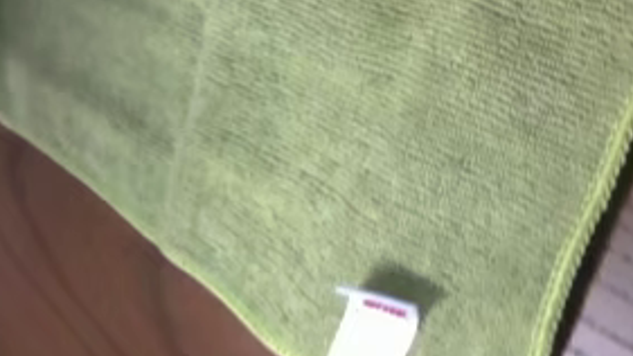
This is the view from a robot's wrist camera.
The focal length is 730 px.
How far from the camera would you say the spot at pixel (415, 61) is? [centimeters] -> 18.9
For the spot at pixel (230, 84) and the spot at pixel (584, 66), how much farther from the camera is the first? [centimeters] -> 8.6
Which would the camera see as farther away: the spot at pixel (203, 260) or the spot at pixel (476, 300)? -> spot at pixel (203, 260)
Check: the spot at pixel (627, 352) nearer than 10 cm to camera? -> no
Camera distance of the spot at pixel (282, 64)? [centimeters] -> 22.4
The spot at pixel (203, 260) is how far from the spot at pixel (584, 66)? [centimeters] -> 14.3
